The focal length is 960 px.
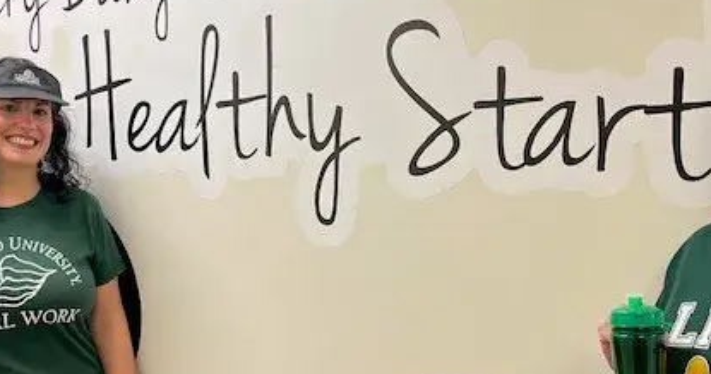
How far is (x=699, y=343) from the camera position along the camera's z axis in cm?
131

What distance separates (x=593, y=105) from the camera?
1657mm

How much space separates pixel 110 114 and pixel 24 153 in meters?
0.23

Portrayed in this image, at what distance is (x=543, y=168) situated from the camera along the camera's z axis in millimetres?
1696

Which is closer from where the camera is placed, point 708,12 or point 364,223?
point 708,12

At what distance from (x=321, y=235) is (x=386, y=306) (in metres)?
0.19

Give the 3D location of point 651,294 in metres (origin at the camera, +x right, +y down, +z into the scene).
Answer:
(0.50, 0.18, 1.62)

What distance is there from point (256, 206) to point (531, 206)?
0.58 metres

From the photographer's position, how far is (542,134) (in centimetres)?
170

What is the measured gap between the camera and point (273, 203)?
196cm

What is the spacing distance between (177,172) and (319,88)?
38 centimetres

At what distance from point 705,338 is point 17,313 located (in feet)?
4.12

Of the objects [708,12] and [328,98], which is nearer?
[708,12]

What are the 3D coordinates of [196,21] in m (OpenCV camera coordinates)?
(-0.34, -0.35, 2.03)

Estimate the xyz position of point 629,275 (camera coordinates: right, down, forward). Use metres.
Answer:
(0.47, 0.15, 1.63)

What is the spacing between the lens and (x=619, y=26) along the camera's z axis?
5.34 ft

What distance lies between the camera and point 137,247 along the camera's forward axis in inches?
83.1

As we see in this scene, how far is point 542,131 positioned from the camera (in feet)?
5.56

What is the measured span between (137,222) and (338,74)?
0.58 m

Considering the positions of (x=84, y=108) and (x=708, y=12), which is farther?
(x=84, y=108)

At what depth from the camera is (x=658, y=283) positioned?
1617 millimetres
